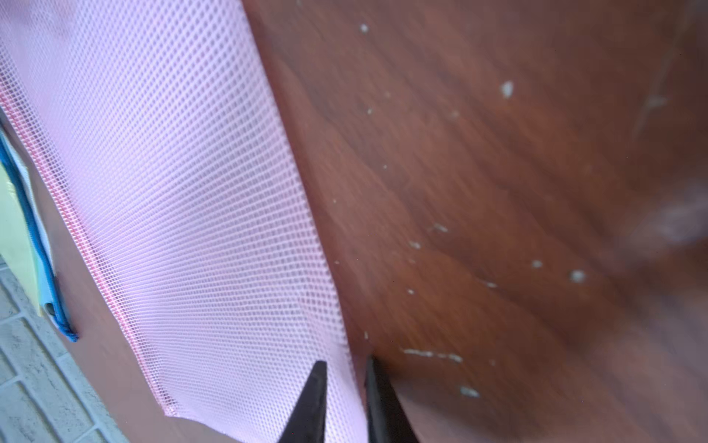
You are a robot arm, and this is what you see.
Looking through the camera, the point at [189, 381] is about 181 millimetres away.
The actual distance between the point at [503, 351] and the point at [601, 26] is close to 70 millimetres.
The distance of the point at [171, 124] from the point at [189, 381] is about 173 millimetres.
